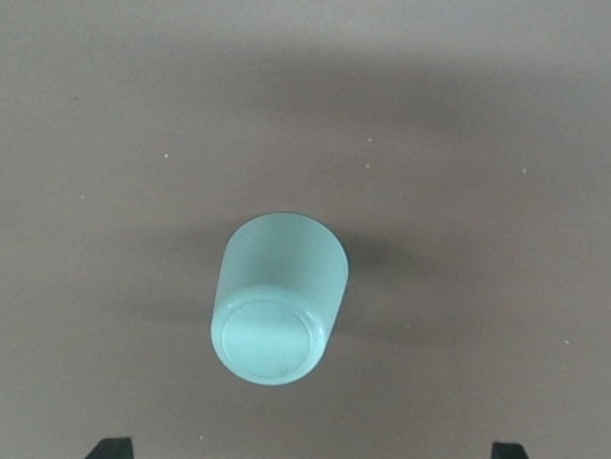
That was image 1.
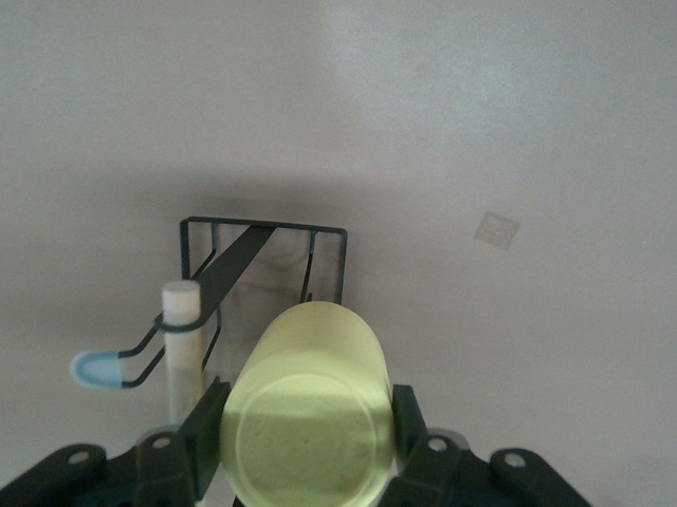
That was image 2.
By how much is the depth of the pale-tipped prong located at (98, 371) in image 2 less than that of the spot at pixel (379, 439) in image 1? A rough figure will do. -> 7 inches
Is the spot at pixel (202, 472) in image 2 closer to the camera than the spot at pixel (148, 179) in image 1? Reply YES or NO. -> YES
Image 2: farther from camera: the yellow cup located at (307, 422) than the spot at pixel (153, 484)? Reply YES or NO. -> YES
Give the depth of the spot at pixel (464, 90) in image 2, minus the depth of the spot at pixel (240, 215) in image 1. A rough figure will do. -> -3 inches
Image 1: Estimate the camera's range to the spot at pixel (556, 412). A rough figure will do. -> about 15 inches
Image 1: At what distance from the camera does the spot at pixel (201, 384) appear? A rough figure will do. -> about 16 inches
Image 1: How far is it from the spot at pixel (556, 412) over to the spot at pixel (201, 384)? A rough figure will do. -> about 9 inches
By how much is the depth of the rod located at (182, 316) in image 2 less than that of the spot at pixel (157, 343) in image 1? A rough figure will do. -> 9 inches
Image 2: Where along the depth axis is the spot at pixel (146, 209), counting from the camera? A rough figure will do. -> about 13 inches
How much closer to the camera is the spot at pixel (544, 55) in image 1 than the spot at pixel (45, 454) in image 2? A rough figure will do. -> 3 inches
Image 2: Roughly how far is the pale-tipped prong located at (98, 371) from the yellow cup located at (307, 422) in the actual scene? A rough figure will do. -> about 6 inches
